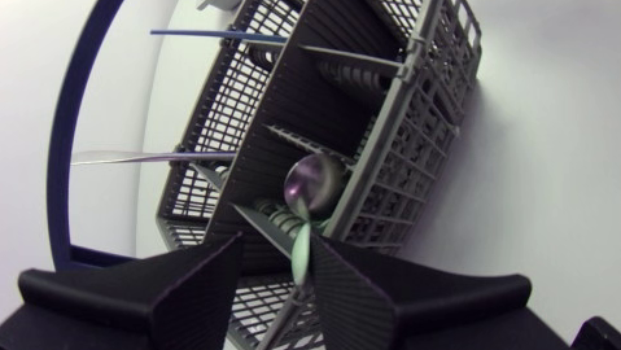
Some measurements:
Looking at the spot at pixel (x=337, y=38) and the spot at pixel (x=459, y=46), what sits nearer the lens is the spot at pixel (x=459, y=46).
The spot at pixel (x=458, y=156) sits 7.8 inches from the camera.
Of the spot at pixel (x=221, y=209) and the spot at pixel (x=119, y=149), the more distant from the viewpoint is the spot at pixel (x=119, y=149).
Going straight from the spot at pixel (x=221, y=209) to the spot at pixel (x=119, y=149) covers 20.7 inches.
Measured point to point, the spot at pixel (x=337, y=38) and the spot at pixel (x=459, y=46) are 3.0 inches apart.
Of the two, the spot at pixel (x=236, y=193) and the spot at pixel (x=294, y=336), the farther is the spot at pixel (x=236, y=193).
